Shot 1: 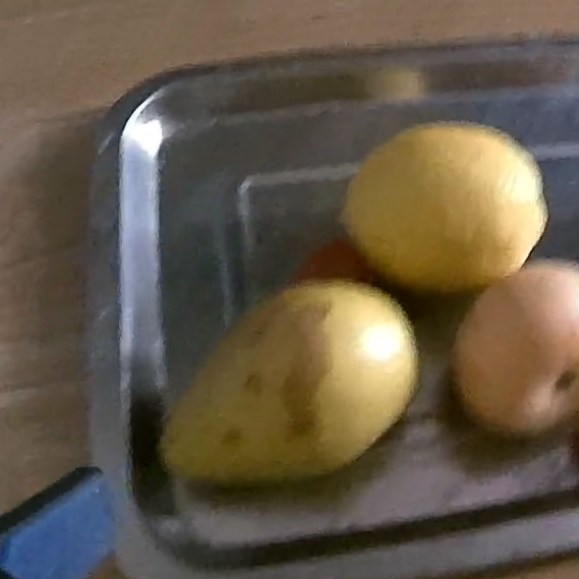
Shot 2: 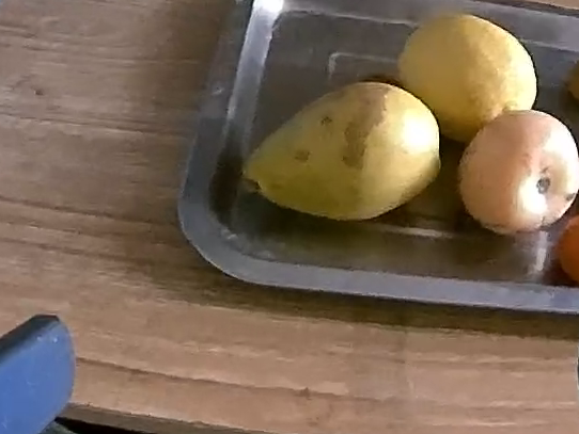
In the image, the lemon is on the right.
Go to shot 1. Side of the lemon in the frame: right.
